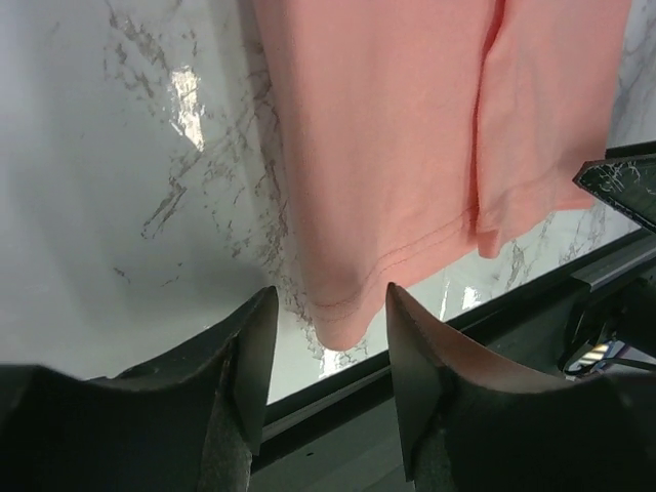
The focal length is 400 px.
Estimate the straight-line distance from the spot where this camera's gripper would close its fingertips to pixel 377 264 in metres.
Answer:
0.030

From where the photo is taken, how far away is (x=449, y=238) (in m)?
0.196

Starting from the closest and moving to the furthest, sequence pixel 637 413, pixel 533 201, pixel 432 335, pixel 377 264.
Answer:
pixel 637 413 → pixel 432 335 → pixel 377 264 → pixel 533 201

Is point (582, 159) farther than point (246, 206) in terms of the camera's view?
Yes

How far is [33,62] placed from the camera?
0.089 m

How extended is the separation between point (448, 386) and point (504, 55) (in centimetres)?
15.2

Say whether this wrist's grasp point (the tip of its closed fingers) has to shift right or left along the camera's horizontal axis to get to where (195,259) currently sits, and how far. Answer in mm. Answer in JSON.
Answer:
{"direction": "left", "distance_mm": 43}

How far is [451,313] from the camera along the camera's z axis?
234mm

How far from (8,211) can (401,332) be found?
0.104m

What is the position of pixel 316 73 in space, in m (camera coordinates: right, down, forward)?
(-0.005, -0.050, 0.115)

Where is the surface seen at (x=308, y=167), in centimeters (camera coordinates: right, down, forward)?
(-0.8, -2.5, 12.6)

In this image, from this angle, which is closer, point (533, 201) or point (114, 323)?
point (114, 323)

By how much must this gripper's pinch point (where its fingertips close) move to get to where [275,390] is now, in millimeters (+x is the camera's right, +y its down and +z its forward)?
(-24, 43, 24)

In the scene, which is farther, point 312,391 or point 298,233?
point 312,391

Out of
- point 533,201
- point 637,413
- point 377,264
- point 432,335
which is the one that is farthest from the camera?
point 533,201

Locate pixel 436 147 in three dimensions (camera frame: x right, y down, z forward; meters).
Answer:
(0.043, -0.042, 0.168)

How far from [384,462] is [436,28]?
238 millimetres

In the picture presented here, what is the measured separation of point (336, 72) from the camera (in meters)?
0.121

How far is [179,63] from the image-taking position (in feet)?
0.345

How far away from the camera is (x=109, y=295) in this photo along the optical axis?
4.64 inches

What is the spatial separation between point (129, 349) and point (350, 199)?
0.088 meters

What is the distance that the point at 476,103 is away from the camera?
173 mm

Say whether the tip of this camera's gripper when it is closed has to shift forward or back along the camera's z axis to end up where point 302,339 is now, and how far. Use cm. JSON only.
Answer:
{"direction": "forward", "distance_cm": 2.2}

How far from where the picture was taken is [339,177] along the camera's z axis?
135mm

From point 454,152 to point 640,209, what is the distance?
10.8cm

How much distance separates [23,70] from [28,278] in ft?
0.168

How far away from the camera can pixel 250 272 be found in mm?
143
